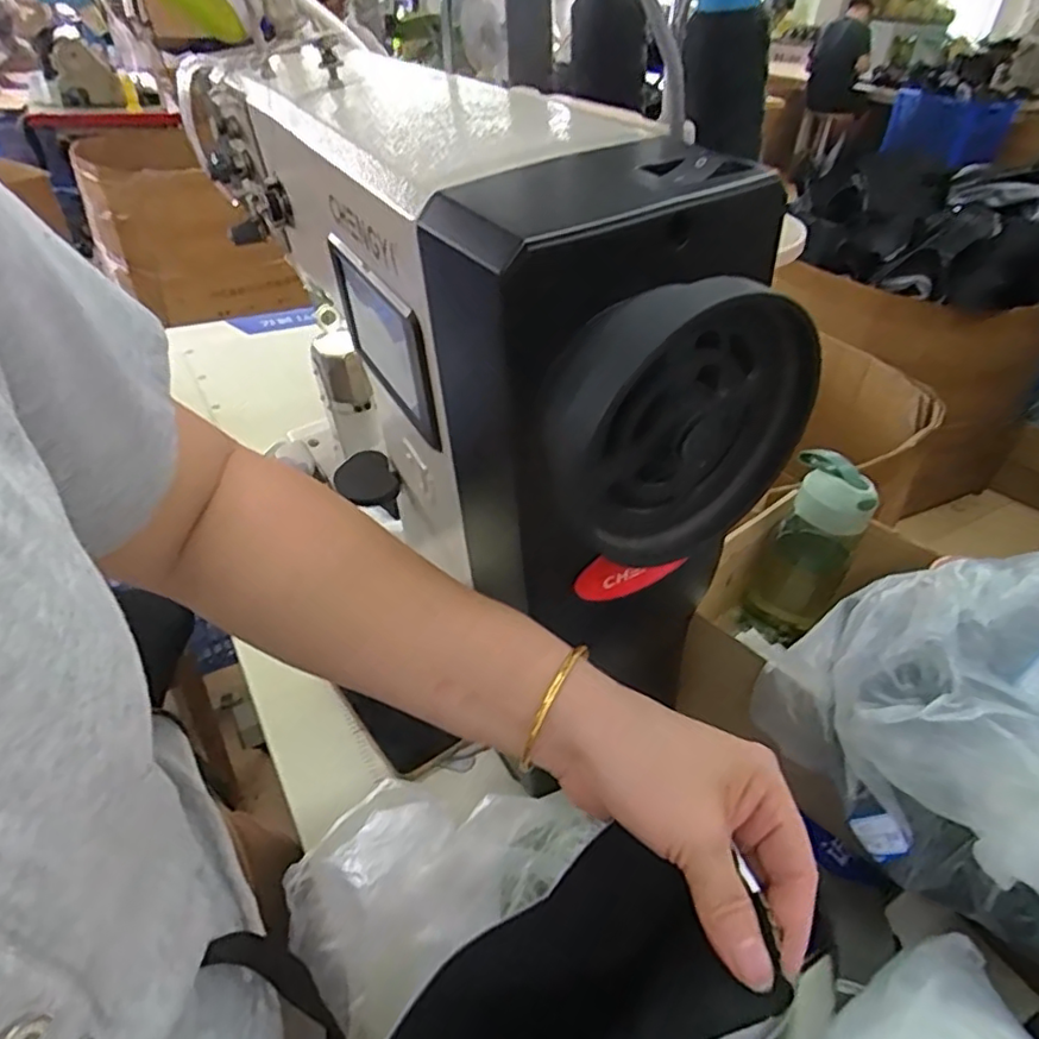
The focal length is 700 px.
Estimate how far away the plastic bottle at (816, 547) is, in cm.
64.0
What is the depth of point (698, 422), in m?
0.26
